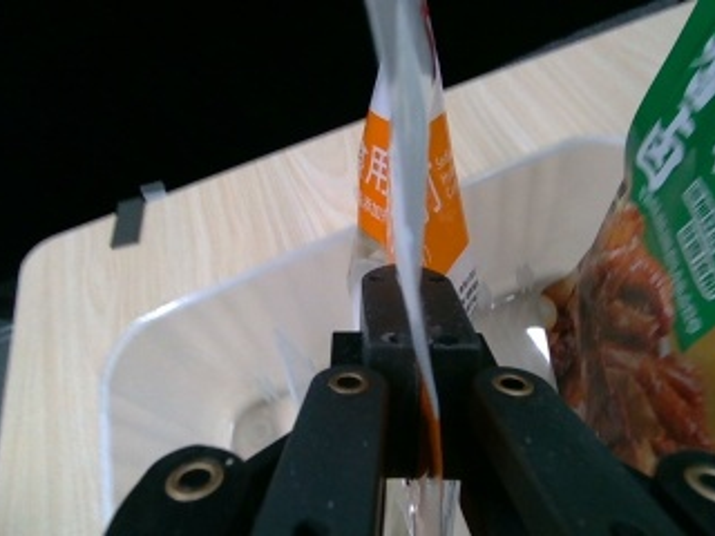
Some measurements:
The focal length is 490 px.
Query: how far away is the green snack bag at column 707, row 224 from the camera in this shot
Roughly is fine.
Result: Maybe 134 mm.
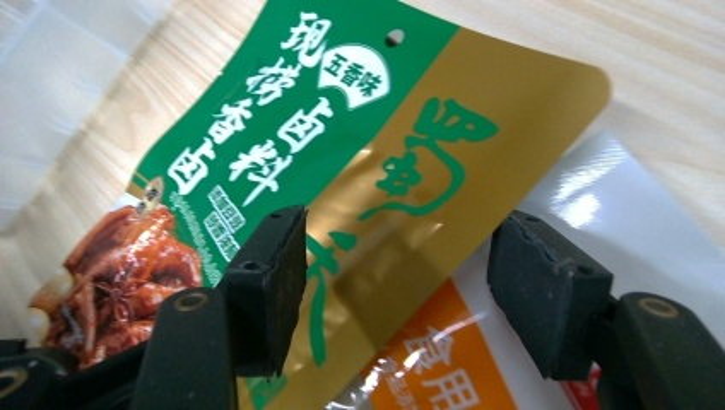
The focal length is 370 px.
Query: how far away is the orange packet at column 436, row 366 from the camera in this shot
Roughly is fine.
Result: Maybe 101 mm.
